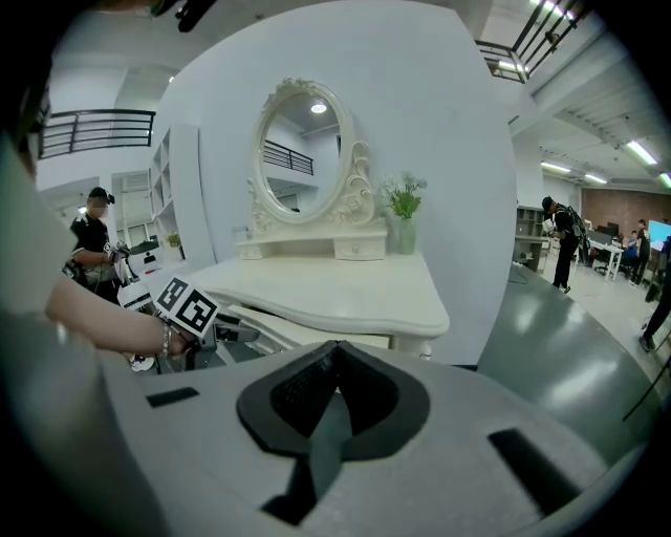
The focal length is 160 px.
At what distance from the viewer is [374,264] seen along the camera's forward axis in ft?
1.542

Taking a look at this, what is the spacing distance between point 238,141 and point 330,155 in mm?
654

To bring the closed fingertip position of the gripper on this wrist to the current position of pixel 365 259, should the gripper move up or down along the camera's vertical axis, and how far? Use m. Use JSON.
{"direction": "up", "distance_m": 0.066}

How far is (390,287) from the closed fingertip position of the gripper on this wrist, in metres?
0.244

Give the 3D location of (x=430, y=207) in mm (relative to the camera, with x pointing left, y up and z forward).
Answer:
(-342, 211, 524)

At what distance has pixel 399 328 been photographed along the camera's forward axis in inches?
8.42

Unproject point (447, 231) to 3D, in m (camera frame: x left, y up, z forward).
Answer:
(-0.411, 0.122, 0.525)

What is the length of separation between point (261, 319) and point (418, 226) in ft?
1.955

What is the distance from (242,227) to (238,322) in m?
0.695

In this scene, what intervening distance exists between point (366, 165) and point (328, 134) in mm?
238

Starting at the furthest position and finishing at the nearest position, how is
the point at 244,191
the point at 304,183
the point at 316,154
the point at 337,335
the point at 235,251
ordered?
the point at 235,251 → the point at 244,191 → the point at 304,183 → the point at 316,154 → the point at 337,335

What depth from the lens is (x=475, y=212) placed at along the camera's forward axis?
0.465 m

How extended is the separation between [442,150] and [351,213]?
16.73 inches

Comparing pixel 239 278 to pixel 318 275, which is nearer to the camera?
pixel 318 275

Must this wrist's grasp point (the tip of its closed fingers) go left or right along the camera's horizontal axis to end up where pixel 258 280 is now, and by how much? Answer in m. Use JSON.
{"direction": "left", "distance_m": 0.236}

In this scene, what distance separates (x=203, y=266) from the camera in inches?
41.08

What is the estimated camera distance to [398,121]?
0.456 meters

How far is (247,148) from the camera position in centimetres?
71.1

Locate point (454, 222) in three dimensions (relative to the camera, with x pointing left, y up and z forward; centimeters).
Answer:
(-43.5, 15.3, 50.6)

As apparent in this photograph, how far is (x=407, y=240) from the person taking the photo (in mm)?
513

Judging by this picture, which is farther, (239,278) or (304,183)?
(304,183)

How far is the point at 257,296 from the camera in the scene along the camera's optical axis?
1.107ft

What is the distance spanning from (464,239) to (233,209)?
1258mm

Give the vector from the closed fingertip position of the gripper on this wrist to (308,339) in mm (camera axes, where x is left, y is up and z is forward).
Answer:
(44, -77, 145)

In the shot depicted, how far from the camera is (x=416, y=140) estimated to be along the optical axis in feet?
1.511

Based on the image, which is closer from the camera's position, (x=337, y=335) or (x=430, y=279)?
(x=337, y=335)

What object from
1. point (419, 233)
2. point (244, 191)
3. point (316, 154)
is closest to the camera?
point (419, 233)
